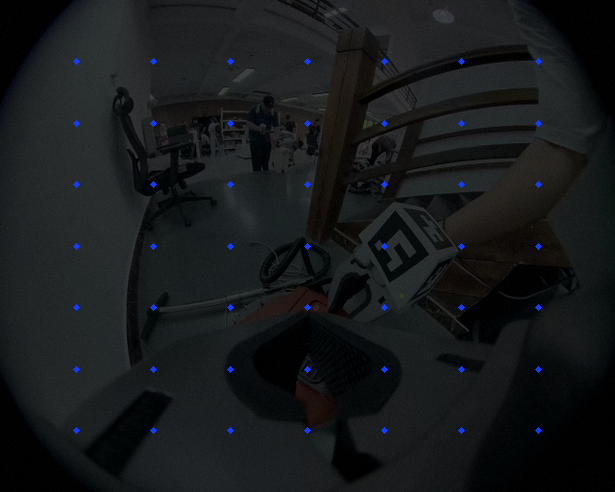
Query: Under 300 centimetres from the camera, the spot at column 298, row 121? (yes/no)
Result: no
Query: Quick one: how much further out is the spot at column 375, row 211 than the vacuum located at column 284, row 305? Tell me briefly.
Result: Roughly 86.2 centimetres farther from the camera.
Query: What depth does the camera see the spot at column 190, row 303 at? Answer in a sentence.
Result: It's about 51.9 centimetres away.
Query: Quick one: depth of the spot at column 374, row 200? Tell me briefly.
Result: 199.6 centimetres or so.
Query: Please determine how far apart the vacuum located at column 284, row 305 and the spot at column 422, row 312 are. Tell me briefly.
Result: Roughly 92.8 centimetres in a straight line.
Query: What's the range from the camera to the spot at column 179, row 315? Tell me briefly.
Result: Estimated at 51.1 centimetres.
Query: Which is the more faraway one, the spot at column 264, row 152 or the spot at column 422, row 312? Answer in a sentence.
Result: The spot at column 264, row 152 is the farther one.
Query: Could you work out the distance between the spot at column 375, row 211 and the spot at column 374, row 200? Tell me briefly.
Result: About 105.3 centimetres.
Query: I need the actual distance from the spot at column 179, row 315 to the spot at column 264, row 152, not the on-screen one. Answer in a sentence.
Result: It comes to 264.2 centimetres.
